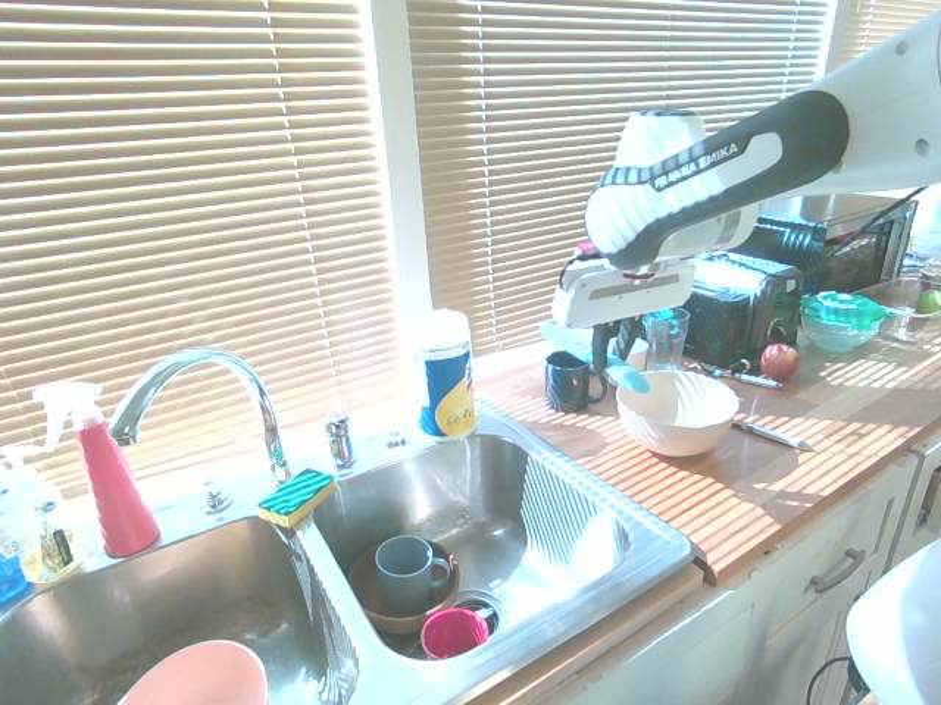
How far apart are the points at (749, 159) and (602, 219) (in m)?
0.155
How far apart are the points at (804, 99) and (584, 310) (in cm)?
36.1
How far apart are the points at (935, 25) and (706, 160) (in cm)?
15.1
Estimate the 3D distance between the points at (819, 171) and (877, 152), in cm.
3.3
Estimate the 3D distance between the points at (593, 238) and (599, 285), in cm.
13.6
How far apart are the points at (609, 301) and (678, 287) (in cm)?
10.5
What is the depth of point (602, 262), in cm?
70.8
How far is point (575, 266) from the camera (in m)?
0.698
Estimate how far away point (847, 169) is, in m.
0.393
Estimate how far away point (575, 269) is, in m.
0.700
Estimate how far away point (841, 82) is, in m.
0.385
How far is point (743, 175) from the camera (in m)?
0.433
